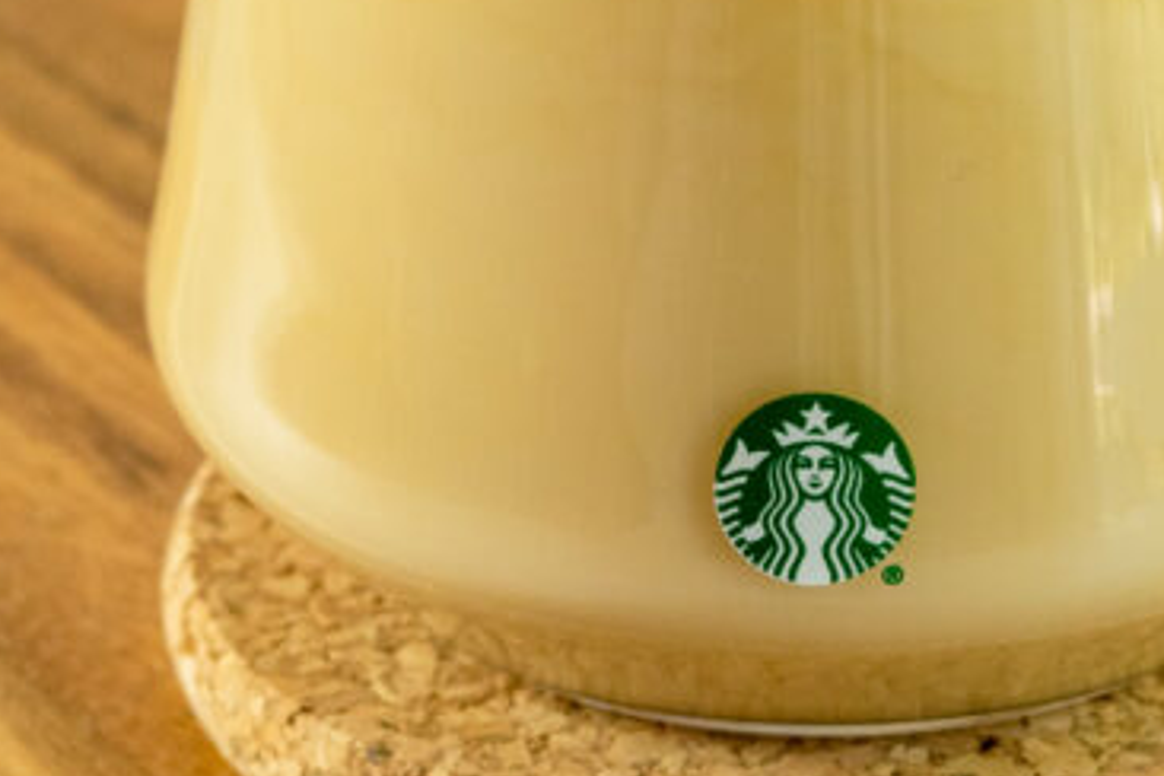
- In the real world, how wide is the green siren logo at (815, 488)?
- 0.6 inches
